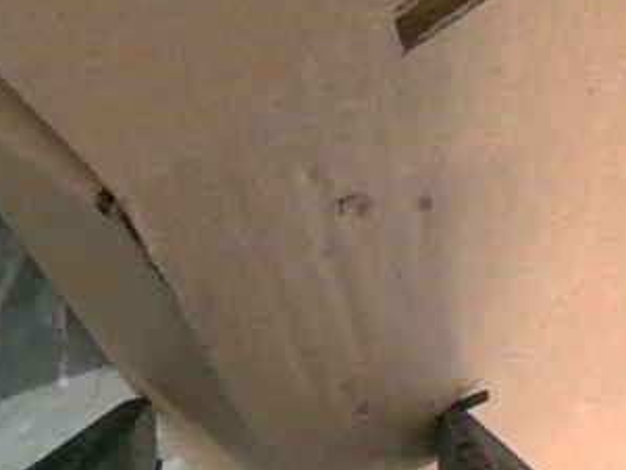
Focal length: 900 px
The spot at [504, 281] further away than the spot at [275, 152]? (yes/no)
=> yes
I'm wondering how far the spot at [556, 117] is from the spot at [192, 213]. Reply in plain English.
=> Approximately 5 cm.
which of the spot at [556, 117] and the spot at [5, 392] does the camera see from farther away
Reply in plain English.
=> The spot at [5, 392] is deeper.
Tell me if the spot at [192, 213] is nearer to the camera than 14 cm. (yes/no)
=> yes
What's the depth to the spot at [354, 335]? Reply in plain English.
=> Depth: 11 cm.
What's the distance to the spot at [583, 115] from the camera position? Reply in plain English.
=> It's 12 cm away.
